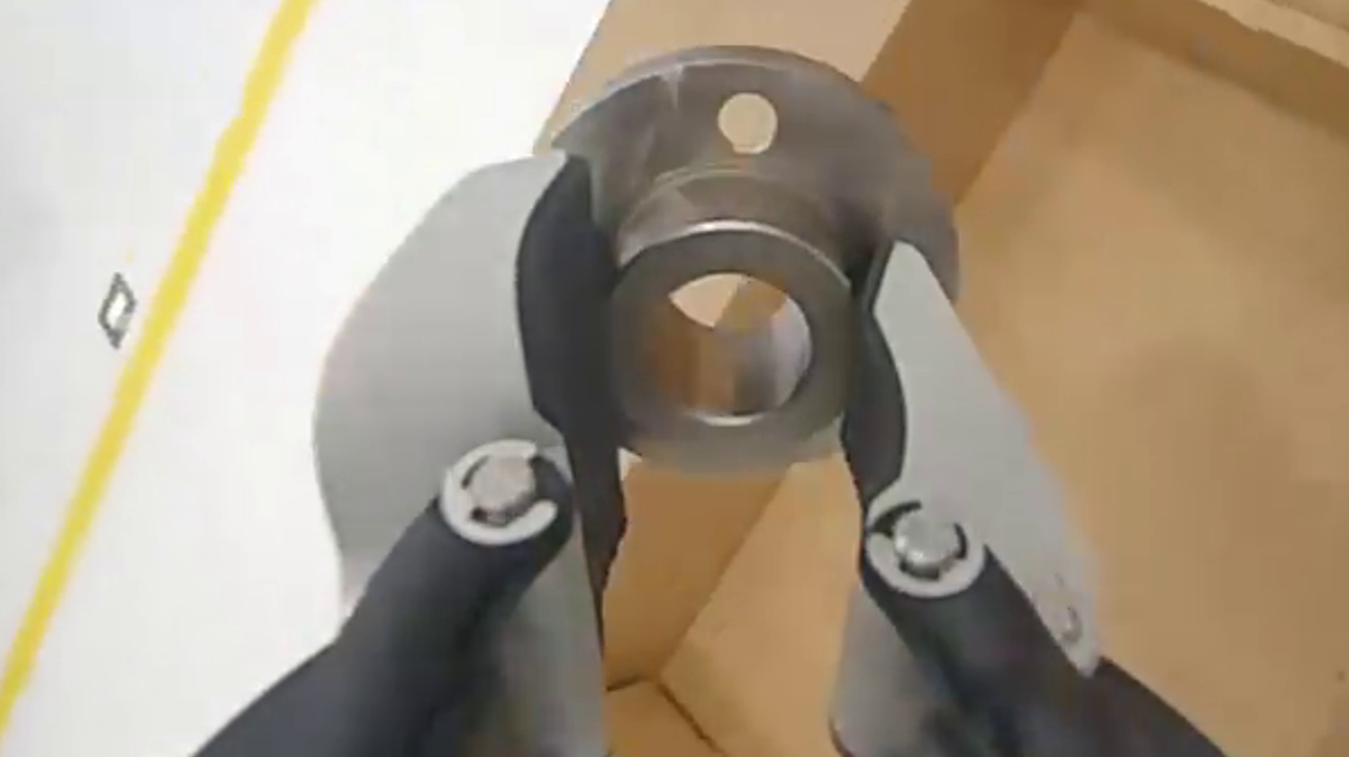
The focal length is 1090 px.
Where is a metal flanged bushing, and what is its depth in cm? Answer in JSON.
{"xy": [744, 184], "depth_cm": 12.3}
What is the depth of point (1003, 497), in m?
0.096
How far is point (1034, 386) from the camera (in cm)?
34.8
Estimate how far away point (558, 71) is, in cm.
152.9
